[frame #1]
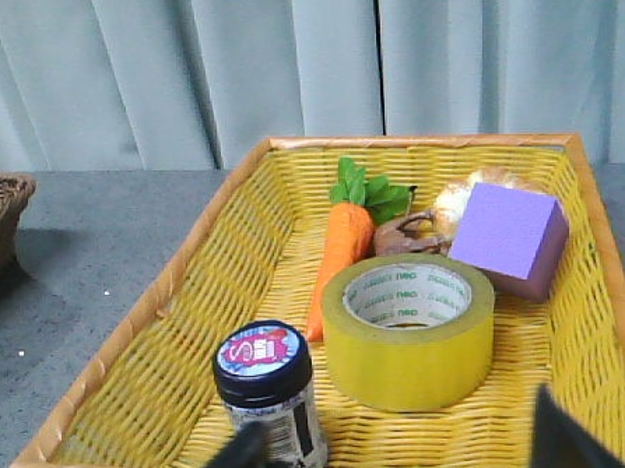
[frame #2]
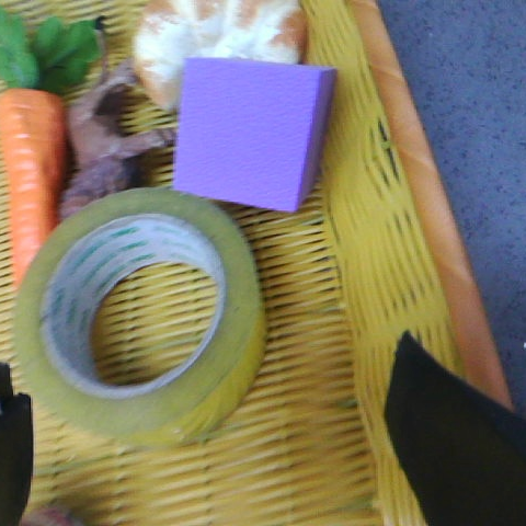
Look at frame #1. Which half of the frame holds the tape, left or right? right
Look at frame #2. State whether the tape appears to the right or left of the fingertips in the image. left
